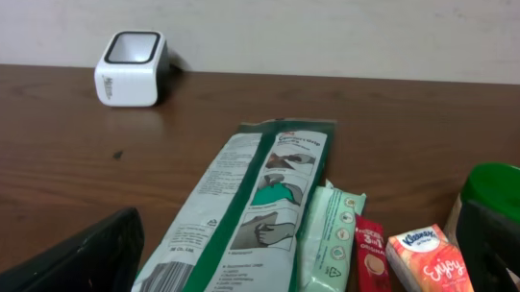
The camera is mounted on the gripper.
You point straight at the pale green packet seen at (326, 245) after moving 2.7 cm to the right and 13.7 cm down.
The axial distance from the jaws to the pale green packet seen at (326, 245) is 12.3 cm.
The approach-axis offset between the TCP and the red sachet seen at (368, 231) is 14.7 cm.
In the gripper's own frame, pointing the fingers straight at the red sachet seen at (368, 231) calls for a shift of 6.8 cm to the right and 14.4 cm down.
